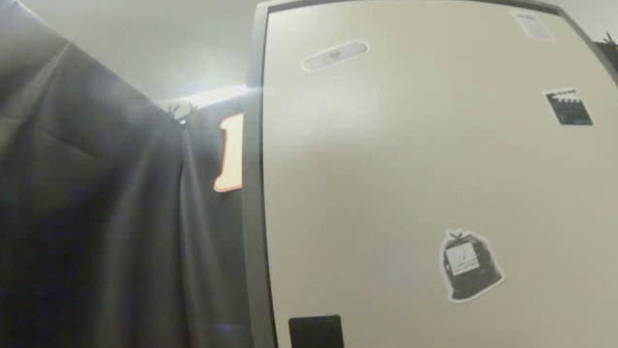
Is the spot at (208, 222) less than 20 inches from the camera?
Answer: No.
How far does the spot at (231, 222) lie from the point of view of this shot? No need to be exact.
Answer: 32 inches.
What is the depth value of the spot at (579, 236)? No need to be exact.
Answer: 6 inches.
